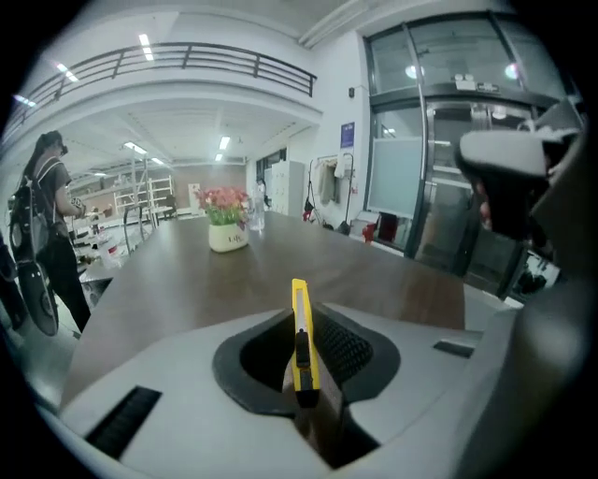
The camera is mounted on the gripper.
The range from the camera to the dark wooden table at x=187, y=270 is 0.29 meters.
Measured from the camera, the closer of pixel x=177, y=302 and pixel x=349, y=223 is pixel x=177, y=302.
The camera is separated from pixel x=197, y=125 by 2.27 meters.
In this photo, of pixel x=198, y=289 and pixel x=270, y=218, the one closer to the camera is pixel x=198, y=289.
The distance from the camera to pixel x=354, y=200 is 2.19 meters.
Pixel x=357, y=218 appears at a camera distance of 2.14 meters.
